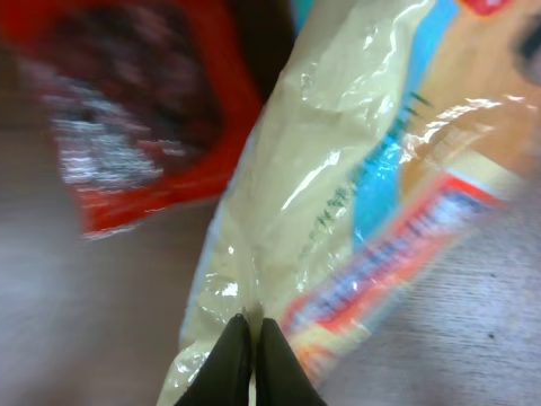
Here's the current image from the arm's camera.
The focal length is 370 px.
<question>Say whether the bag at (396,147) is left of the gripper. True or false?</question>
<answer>False</answer>
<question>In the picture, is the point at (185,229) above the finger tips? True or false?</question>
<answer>True</answer>
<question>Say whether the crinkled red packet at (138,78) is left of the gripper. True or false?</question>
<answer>True</answer>
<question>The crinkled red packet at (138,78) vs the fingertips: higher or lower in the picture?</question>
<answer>Higher</answer>
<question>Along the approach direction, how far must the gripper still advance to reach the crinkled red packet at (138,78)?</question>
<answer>~8.8 centimeters</answer>
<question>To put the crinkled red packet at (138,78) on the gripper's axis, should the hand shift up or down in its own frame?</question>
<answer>Up</answer>
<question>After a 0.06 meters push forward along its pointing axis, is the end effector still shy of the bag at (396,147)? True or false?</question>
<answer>True</answer>
